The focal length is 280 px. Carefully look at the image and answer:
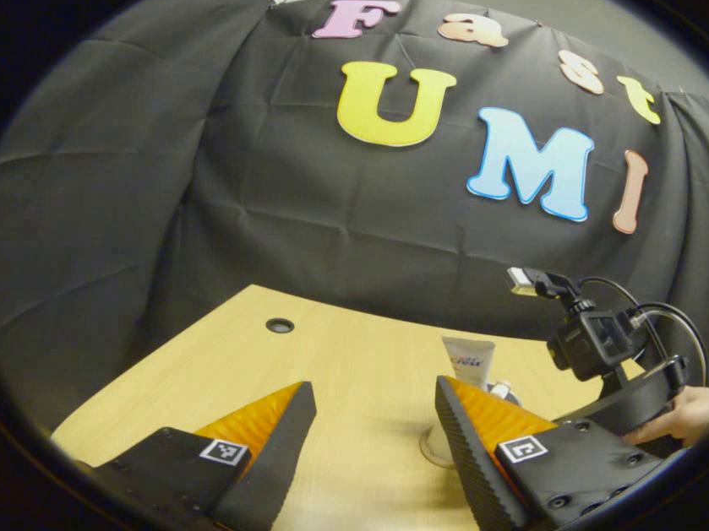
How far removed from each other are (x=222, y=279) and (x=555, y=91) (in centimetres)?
142.2

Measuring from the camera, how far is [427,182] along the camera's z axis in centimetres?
73.3

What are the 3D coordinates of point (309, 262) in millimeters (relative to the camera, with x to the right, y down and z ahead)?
(-138, -11, 820)

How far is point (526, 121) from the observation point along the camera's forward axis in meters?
0.619

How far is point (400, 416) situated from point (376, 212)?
1.997 feet

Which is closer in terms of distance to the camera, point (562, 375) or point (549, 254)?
point (562, 375)

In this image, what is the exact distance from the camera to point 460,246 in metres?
0.750

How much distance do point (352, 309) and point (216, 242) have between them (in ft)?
1.738

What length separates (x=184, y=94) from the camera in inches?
22.53

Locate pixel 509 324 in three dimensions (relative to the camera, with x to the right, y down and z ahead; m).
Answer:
(0.507, 0.225, 0.764)

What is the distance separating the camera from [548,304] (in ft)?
2.363

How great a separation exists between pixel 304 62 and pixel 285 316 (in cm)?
94.0

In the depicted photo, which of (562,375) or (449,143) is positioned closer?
(562,375)

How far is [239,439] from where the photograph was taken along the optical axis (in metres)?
0.080

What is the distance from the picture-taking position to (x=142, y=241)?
0.665m

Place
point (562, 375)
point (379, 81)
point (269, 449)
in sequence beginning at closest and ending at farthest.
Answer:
point (269, 449), point (562, 375), point (379, 81)

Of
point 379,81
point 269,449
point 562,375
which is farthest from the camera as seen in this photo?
point 379,81

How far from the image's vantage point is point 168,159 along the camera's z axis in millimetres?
657

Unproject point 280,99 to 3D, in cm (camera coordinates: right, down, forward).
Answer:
(-25.8, -62.6, 71.8)

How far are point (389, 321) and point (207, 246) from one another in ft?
2.220

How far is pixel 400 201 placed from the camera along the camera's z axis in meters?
0.755

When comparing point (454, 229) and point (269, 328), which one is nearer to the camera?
point (269, 328)

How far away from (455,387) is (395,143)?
2.568 ft
